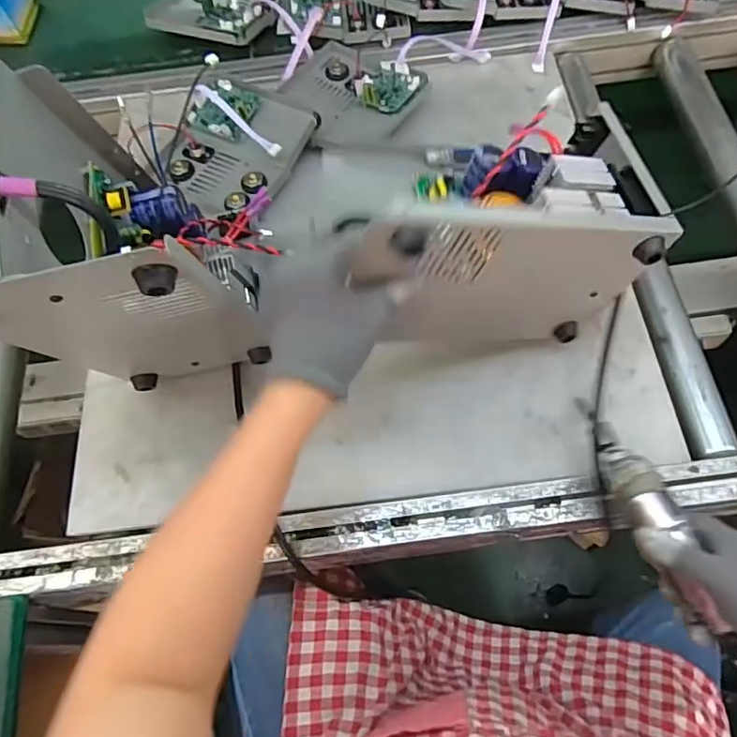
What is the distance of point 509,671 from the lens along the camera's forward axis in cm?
65.4

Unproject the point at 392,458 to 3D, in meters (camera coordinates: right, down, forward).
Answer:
(0.025, 0.089, 0.552)

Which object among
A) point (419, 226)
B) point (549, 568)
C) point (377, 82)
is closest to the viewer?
point (419, 226)

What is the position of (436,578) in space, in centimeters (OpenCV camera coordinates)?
(14.2, 43.0, 113.2)

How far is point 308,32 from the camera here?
0.755 metres

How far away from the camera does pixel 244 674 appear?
1.831 ft

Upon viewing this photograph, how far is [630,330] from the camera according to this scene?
0.581 metres

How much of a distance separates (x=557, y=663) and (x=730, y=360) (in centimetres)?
52.7

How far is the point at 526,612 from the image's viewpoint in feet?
3.734

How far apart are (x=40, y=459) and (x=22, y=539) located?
155mm

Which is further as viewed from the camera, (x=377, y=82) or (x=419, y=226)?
(x=377, y=82)

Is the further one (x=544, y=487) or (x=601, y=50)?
(x=601, y=50)

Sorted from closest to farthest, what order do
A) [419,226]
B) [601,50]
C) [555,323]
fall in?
[419,226]
[555,323]
[601,50]

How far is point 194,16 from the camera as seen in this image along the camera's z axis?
2.625 ft

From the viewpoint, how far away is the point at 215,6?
2.632 feet

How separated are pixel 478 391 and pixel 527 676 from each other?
34.8cm

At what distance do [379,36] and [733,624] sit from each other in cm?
77.3

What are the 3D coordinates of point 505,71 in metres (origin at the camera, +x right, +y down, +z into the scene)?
(0.186, -0.394, 0.768)

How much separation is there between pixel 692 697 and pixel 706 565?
30.2cm

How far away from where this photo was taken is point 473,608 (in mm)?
1138

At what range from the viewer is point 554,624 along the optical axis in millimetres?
1120

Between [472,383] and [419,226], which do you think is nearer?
[419,226]

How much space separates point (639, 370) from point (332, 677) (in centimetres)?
42.8
